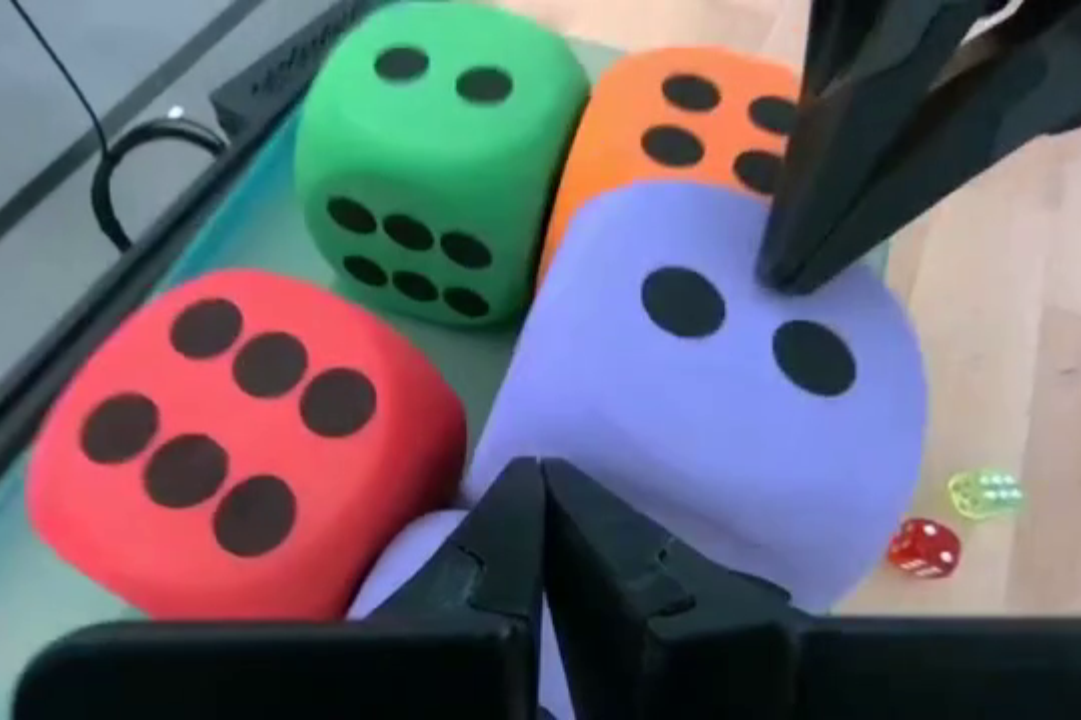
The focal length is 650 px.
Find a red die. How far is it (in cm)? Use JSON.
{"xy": [233, 451], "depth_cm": 12.3}
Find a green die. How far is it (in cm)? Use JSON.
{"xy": [423, 171], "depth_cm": 16.6}
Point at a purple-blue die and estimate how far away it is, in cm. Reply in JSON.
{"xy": [711, 409], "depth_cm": 9.9}
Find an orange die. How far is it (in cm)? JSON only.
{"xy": [683, 131], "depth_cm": 16.7}
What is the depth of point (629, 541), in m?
0.07
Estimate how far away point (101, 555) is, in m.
0.11
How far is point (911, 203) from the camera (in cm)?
10.3
